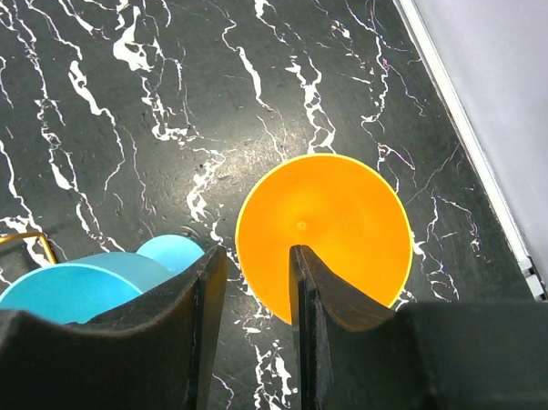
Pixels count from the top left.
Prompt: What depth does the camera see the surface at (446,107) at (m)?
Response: The depth is 0.331 m.

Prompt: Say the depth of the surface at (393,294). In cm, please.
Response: Roughly 16.7 cm from the viewpoint.

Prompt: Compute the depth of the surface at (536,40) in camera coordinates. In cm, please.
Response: Depth: 25.7 cm.

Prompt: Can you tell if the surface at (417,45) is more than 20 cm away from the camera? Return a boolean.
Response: True

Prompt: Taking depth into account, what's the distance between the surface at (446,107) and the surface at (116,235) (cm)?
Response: I get 32.6 cm.

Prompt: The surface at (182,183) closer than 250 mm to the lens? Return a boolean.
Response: False

